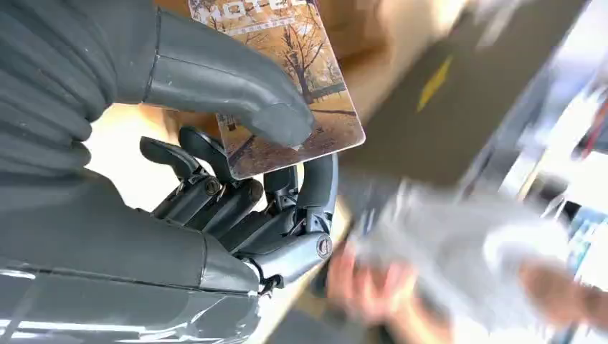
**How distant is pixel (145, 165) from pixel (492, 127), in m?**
0.321 meters

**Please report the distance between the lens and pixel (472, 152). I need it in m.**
0.278 meters

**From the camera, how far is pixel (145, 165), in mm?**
286 millimeters

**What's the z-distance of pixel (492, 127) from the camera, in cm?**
28.1 centimeters

